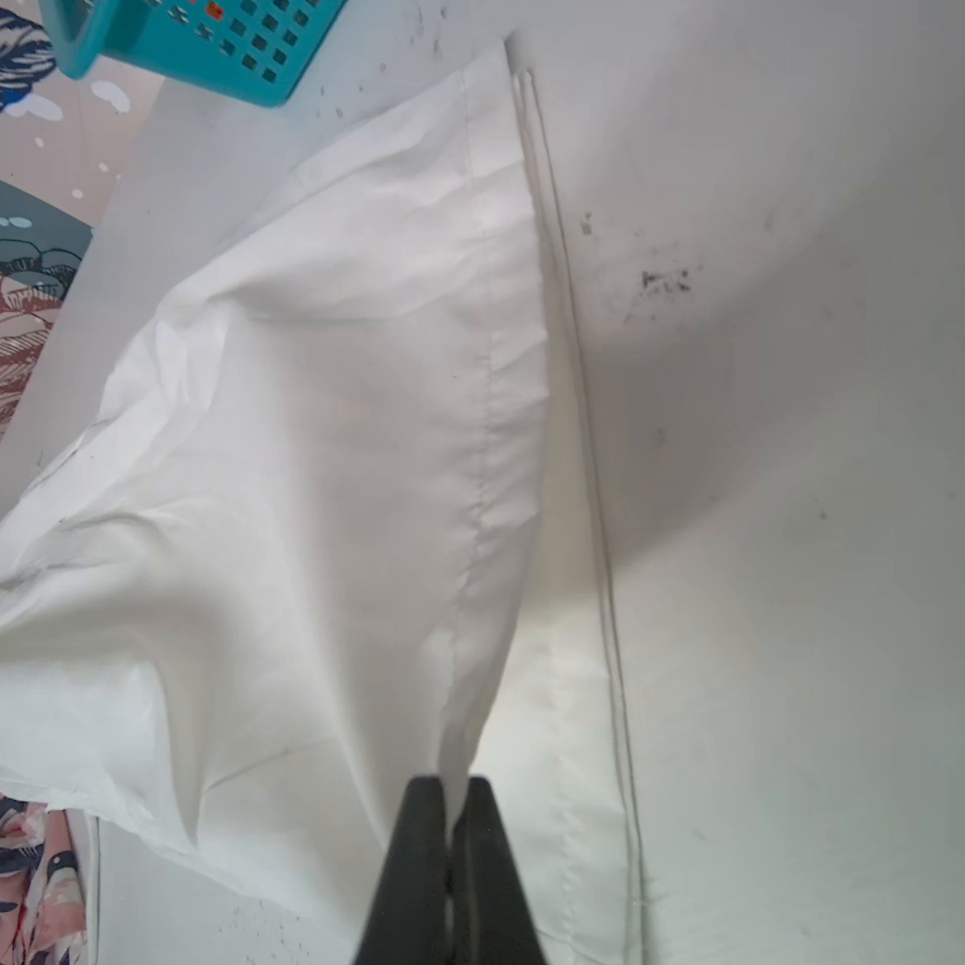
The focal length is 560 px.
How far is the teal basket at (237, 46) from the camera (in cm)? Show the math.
Physical span ≈ 12.6 cm
Edges: (55, 53), (314, 53)
Span in the image = 314 − 55 = 259 px
Depth = focal length × physical span / span in the image = 560 × 12.6 / 259 = 27.2 cm
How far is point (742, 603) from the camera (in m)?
0.163
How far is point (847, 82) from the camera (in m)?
0.158
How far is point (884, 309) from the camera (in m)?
0.149
